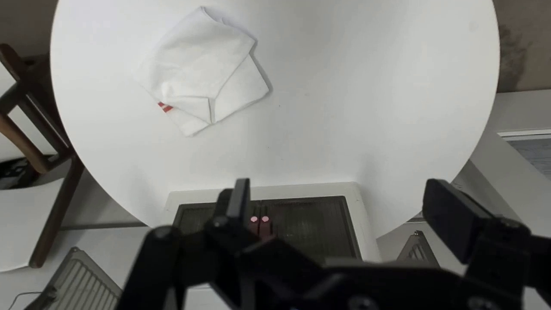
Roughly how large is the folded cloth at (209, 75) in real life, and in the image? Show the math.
Physical span ≈ 20.4 cm
Opposite edges: (171, 29), (238, 110)
Span in the image = √((238 − 171)² + (110 − 29)²) = 105 px
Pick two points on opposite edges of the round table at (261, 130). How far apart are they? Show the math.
Physical span ≈ 95.3 cm
Opposite edges: (66, 130), (483, 130)
Span in the image = 483 − 66 = 417 px
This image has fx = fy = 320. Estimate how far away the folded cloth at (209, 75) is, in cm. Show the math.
Depth = focal length × physical span / span in the image = 320 × 20.4 / 105 = 62.2 cm
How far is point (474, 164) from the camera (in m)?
1.101
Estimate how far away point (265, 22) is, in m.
0.598
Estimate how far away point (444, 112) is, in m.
0.681
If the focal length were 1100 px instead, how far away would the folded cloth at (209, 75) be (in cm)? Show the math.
Depth = focal length × physical span / span in the image = 1100 × 20.4 / 105 = 213.7 cm
